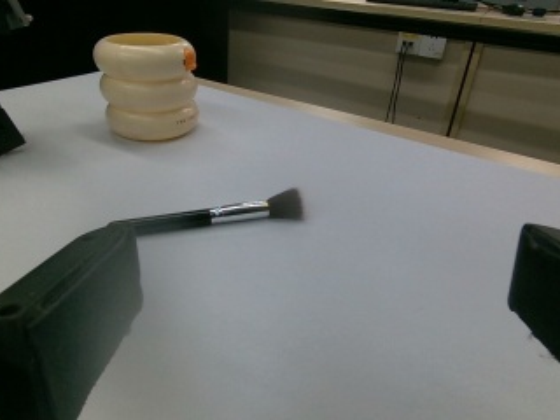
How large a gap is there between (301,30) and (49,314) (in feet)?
5.620

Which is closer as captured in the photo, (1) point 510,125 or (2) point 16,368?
(2) point 16,368

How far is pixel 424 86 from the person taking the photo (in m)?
1.441

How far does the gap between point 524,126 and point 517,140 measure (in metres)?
0.056

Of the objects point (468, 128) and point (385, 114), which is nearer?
point (468, 128)

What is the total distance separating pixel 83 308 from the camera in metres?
0.066

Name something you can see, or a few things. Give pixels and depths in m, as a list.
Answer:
- holder [147,84]: 0.386 m
- brush [209,214]: 0.291 m

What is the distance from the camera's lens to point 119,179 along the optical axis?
349 mm

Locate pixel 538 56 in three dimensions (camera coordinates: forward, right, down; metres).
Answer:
(1.243, 0.866, -0.514)

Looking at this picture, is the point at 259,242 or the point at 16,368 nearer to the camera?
the point at 16,368

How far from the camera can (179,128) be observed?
0.424m

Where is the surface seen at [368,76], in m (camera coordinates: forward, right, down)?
(1.522, 0.357, -0.540)

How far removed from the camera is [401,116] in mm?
1530

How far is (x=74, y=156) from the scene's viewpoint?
1.264 feet

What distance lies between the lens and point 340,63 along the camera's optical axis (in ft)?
5.117

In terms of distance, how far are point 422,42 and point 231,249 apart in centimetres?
137.4

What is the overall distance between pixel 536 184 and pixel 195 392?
1.226 feet

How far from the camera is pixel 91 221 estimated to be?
29.4 cm
